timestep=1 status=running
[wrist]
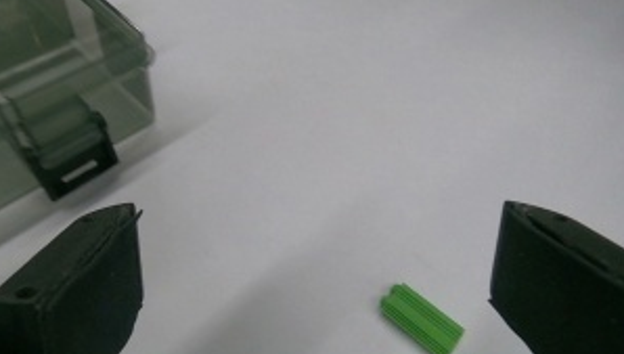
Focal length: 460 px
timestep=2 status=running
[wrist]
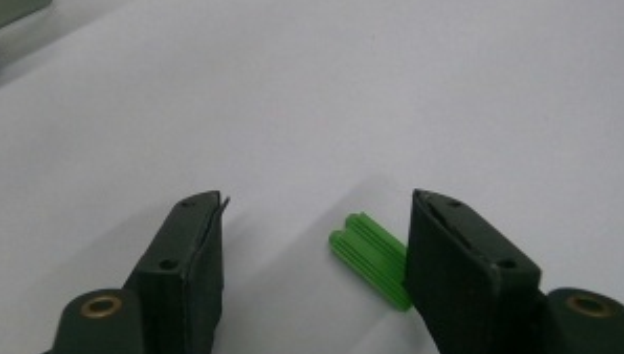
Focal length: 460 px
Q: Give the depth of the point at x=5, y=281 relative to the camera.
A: Roughly 9.7 cm
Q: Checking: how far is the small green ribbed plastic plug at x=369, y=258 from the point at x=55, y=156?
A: Roughly 8.5 cm
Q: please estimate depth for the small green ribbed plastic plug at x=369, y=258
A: Roughly 11.2 cm
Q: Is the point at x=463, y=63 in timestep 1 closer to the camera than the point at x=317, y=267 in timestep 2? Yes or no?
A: No
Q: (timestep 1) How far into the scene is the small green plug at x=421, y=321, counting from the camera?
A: Roughly 14.4 cm
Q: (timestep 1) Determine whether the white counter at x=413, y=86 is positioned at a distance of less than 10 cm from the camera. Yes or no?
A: No
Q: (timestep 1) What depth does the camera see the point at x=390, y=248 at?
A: Roughly 16.5 cm
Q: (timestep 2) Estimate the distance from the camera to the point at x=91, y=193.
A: Roughly 11.1 cm
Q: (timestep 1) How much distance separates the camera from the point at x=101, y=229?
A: Roughly 7.9 cm
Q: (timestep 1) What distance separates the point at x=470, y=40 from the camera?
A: Roughly 24.7 cm
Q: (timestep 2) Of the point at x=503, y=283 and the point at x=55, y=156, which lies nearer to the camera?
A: The point at x=503, y=283
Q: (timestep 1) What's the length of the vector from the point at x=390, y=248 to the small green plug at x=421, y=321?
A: Roughly 2.9 cm
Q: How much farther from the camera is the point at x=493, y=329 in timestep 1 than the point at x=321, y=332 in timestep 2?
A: 4.7 cm
